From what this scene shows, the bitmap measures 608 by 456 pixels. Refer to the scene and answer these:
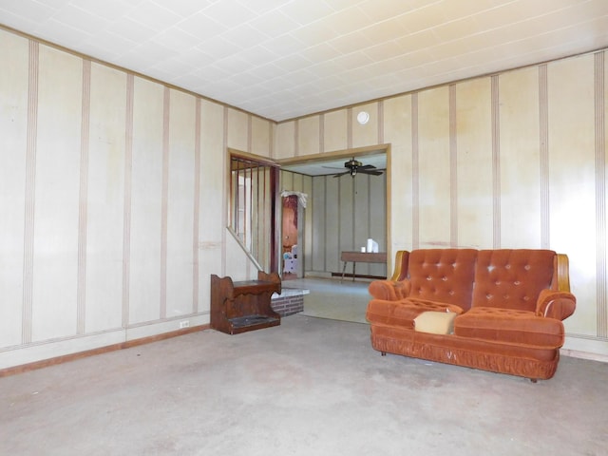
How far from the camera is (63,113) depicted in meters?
3.43

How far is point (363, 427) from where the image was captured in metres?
2.16

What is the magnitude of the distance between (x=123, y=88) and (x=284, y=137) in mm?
2430

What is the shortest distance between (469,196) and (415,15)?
202 cm

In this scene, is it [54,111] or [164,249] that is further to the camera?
[164,249]

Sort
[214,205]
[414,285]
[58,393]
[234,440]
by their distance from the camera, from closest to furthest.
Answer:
1. [234,440]
2. [58,393]
3. [414,285]
4. [214,205]

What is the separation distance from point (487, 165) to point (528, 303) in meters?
1.53

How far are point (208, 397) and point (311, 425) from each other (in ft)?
2.63

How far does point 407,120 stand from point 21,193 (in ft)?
13.3

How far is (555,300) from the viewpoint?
111 inches

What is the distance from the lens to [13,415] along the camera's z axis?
2.32 meters

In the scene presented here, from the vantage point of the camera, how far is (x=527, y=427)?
217 cm

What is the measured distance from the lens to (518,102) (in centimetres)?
389

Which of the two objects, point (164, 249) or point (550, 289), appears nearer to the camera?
point (550, 289)

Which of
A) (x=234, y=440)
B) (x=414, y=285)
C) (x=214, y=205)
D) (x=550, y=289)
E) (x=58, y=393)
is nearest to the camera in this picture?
(x=234, y=440)

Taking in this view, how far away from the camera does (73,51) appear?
3.49 m

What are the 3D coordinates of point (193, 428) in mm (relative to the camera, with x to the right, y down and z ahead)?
(-640, 1162, 2148)

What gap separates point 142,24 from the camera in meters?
3.07

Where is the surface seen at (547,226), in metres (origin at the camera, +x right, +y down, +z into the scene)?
(2.43, -0.01, 3.70)

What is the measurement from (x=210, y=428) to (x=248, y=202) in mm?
5239

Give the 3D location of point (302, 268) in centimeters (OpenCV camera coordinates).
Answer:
(-4, 113, 1044)

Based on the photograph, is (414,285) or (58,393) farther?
(414,285)

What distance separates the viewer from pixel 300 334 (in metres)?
4.31
